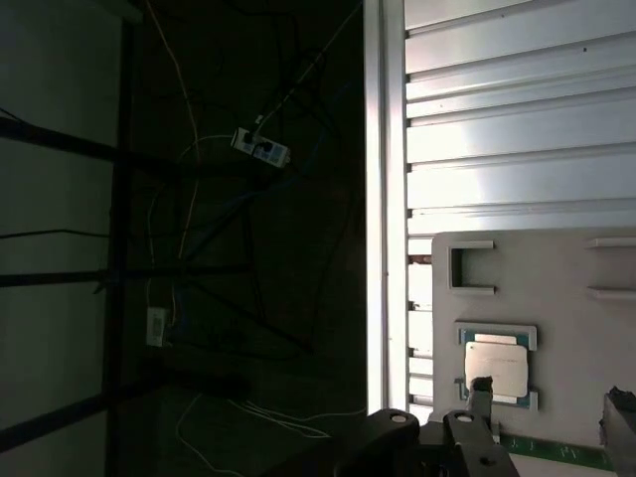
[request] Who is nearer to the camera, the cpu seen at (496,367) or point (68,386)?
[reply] The nearer one is the cpu seen at (496,367).
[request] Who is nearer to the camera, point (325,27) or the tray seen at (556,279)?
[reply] The nearer one is the tray seen at (556,279).
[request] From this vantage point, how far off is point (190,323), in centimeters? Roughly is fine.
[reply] Around 135 cm.
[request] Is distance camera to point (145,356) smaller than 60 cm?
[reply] no
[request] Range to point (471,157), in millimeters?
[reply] Roughly 280 mm.
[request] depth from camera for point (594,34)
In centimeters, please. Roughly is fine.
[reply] 26 cm, roughly.
